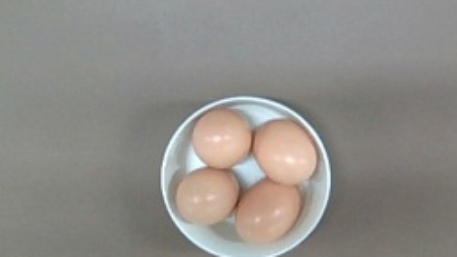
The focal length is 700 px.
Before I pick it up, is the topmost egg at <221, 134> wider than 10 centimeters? No.
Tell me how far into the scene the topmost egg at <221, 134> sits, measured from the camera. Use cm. 48.1 centimeters.
